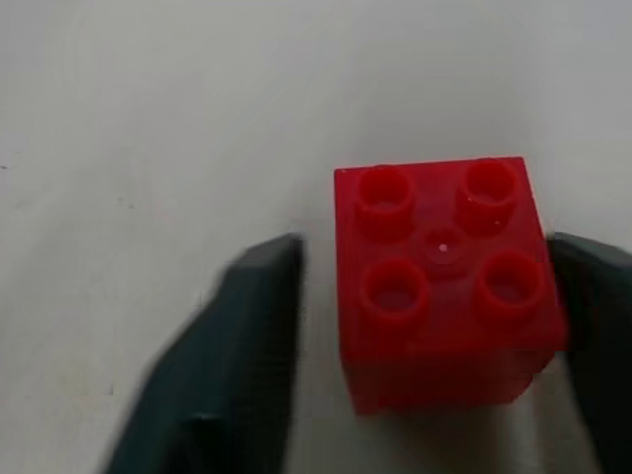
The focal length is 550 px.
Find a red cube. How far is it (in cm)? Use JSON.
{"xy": [453, 319], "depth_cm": 7.7}
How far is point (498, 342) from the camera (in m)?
0.075
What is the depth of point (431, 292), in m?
0.079
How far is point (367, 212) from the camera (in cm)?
8.2
